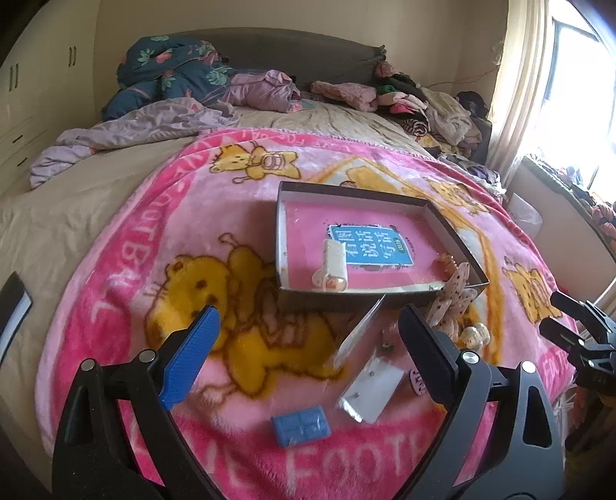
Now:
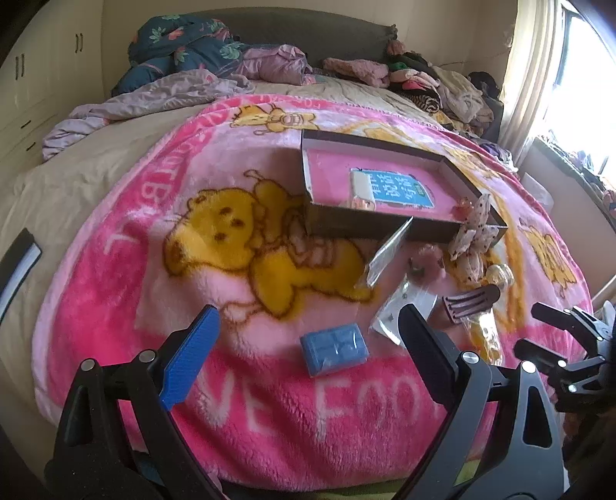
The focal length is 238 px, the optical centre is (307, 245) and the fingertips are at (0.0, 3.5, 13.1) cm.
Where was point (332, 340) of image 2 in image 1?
[298, 422]
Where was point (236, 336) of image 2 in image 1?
[215, 415]
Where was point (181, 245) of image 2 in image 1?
[160, 327]
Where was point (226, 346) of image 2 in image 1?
[207, 422]
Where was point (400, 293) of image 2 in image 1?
[367, 370]
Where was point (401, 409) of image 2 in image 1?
[363, 470]
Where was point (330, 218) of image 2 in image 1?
[301, 299]
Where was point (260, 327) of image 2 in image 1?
[236, 406]
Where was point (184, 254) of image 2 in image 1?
[163, 337]
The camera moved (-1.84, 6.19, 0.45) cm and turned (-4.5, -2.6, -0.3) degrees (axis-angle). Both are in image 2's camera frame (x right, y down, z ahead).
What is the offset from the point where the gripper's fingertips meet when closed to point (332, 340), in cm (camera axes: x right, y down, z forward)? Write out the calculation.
Same point in image 1: (298, 422)
Lens distortion: too large to triangulate
Depth by eye ≈ 15.6 cm
Right of the camera ≈ 1.8 cm
Down from the camera ≈ 6.7 cm
Offset = (right, down, depth) - fingertips = (1.8, 6.7, 15.6) - (0.0, 3.5, 13.1) = (1.8, 3.2, 2.5) cm
Between the fingers? no
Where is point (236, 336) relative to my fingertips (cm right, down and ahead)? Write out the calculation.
Same point in image 1: (215, 415)
Lens distortion: too large to triangulate
Depth by eye ≈ 15.7 cm
Right of the camera ≈ -5.1 cm
Down from the camera ≈ 6.6 cm
Offset = (right, down, depth) - fingertips = (-5.1, 6.6, 15.7) - (0.0, 3.5, 13.1) = (-5.1, 3.1, 2.6) cm
Between the fingers? no
